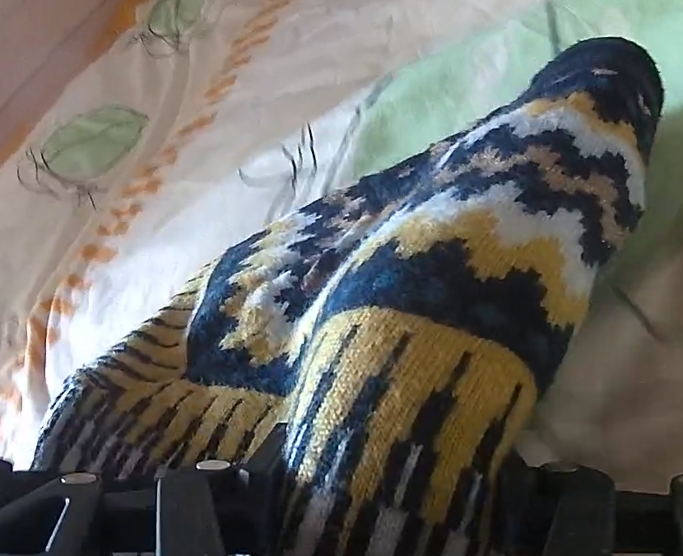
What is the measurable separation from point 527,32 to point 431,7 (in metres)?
0.15

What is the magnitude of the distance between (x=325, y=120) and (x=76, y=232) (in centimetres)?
39.3

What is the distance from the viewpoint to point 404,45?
446 mm

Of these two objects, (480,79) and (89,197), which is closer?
(480,79)

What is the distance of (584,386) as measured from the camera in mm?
168

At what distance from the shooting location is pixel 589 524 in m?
0.07

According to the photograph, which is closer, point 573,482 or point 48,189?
point 573,482

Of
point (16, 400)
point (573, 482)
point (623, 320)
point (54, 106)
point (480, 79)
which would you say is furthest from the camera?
point (54, 106)

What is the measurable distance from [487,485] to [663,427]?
7.6cm

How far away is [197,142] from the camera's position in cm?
56.7

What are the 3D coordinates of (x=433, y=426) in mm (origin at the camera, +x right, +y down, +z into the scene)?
(15, 25, 100)

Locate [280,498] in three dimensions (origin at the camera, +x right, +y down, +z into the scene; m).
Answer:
(-0.011, 0.038, 0.100)

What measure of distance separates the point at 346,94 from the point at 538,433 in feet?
1.14

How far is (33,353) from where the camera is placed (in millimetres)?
507

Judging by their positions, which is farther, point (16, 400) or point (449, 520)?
point (16, 400)

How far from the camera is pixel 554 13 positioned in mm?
299

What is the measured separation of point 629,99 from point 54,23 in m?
1.13

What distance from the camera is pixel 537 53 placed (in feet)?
0.99

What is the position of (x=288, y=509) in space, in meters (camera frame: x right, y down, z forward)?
(-0.009, 0.039, 0.098)

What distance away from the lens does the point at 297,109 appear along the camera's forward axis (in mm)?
480

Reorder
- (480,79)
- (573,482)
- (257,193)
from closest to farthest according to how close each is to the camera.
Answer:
(573,482), (480,79), (257,193)

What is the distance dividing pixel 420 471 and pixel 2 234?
72.4 centimetres

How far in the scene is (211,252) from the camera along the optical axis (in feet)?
1.32
